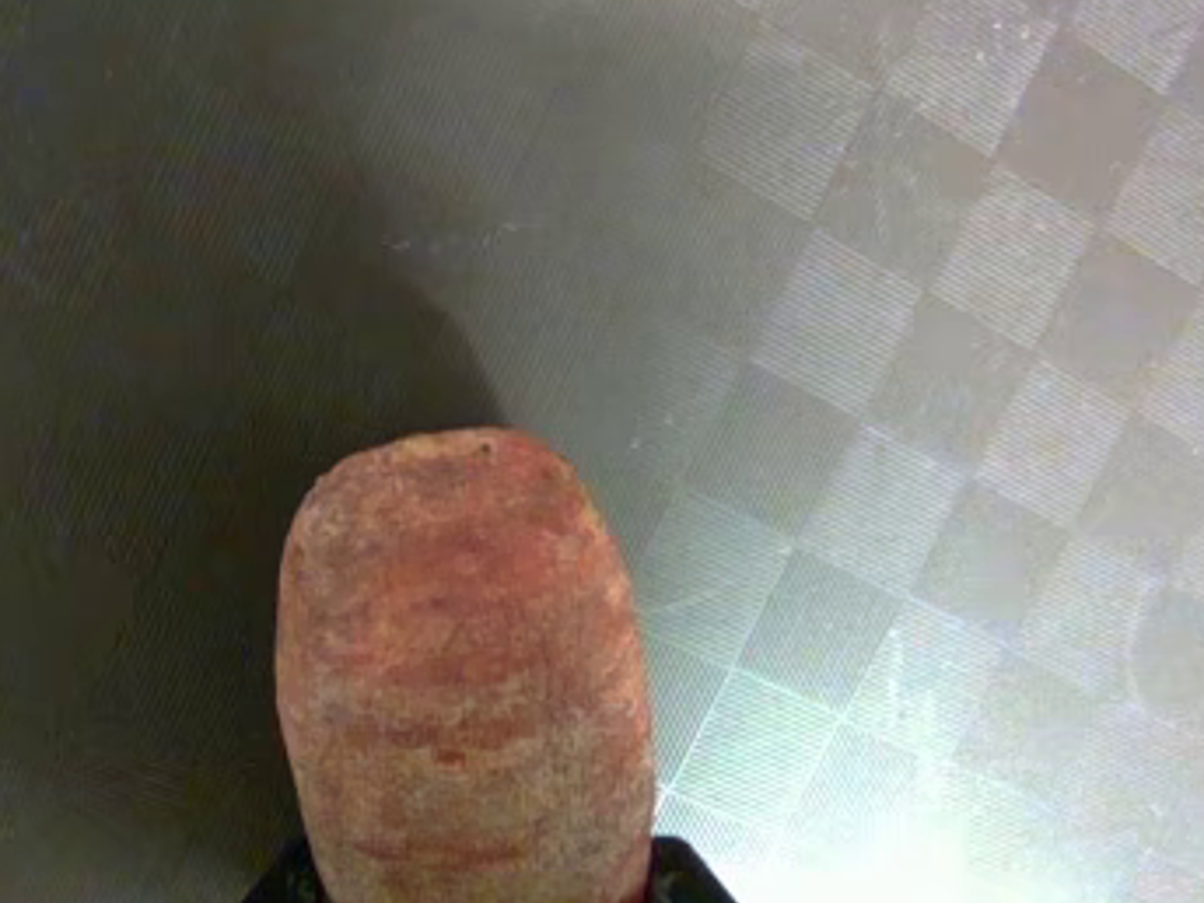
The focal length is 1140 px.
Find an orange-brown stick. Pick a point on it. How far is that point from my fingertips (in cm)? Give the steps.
Where the fingertips would meet: at (463, 899), depth ≈ 9.5 cm
Orange-brown stick: at (460, 656), depth ≈ 7.6 cm
Forward = object depth − fingertip depth = 7.6 − 9.5 = -1.9 cm
Right of the fingertips ≈ 0.0 cm
Down from the fingertips ≈ -2.3 cm
Straight-line distance = √(forward² + right² + down²) = √((-1.9)² + 0.0² + (-2.3)²) = 3.0 cm
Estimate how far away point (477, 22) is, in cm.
9.0
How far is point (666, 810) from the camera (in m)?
0.105
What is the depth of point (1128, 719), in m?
0.112
